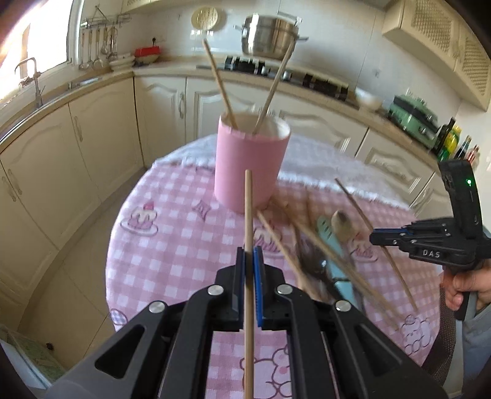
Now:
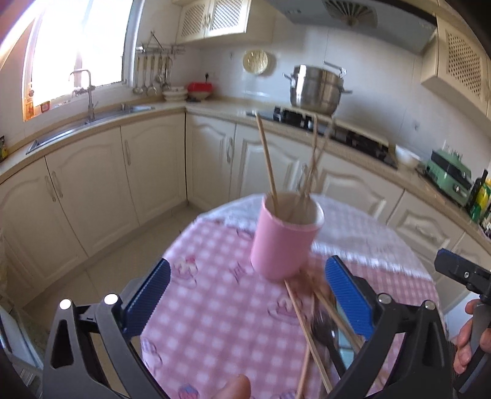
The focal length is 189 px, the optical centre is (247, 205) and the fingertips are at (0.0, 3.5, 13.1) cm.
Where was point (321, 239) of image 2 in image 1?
[288, 169]
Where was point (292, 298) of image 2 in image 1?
[269, 228]
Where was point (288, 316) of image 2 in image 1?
[269, 251]
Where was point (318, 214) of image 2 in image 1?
[283, 131]
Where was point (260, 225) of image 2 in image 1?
[218, 146]
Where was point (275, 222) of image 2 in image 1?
[235, 136]
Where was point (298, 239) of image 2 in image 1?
[265, 152]
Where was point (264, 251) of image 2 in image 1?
[228, 174]
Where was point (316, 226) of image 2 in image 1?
[283, 137]
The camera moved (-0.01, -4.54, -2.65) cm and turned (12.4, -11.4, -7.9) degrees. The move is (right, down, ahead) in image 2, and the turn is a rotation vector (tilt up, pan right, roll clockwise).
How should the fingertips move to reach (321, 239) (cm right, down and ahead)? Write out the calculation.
In image 1: (288, 169)
Lens distortion: too large to triangulate
Estimated depth ≈ 33.8 cm
Right of the camera ≈ 14.1 cm
Down from the camera ≈ 6.5 cm
Offset = (right, down, depth) - fingertips = (14.1, 6.5, 33.8) - (0.0, 3.5, 13.1) = (14.1, 3.0, 20.7) cm
If I closed now, would that point be between the fingertips? no
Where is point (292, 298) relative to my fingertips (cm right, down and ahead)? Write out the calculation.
In image 1: (269, 228)
Lens distortion: too large to triangulate
Estimated depth ≈ 23.0 cm
Right of the camera ≈ 6.2 cm
Down from the camera ≈ 12.6 cm
Offset = (right, down, depth) - fingertips = (6.2, 12.6, 23.0) - (0.0, 3.5, 13.1) = (6.2, 9.1, 9.9) cm
If I closed now, would that point be between the fingertips? no
